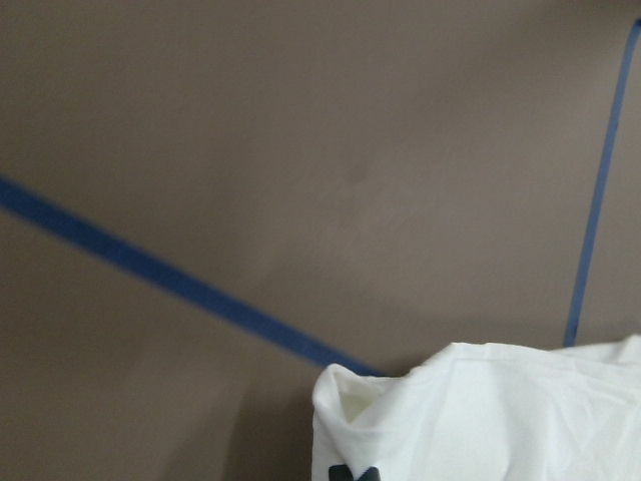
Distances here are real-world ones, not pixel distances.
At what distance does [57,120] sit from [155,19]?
6.3 cm

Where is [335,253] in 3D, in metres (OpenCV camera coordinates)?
(0.007, 0.005, 0.226)

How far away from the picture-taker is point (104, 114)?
0.189m

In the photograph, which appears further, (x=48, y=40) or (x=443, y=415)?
(x=443, y=415)

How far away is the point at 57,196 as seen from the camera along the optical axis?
6.97 inches

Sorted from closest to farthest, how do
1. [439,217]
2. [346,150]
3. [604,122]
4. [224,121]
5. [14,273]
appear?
[14,273] → [224,121] → [346,150] → [439,217] → [604,122]

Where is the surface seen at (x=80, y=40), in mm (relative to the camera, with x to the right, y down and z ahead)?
(-98, -82, 189)

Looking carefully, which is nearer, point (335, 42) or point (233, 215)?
point (233, 215)

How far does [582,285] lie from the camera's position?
303 millimetres

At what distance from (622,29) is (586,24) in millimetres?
47

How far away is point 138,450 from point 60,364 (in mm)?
43

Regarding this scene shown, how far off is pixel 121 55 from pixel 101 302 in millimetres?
103

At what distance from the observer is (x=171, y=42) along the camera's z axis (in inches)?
8.09

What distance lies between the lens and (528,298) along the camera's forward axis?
0.279 m

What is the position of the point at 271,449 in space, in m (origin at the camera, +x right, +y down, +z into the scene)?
(-0.021, 0.087, 0.197)

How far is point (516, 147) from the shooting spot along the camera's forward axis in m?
0.294

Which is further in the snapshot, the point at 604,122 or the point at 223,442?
the point at 604,122

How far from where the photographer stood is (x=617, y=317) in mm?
313

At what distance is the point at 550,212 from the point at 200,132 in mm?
223

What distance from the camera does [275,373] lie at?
0.203 m

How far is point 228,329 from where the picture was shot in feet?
0.648

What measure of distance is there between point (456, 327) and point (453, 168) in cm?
9.0

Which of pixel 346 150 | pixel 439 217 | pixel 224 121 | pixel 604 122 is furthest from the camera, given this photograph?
pixel 604 122
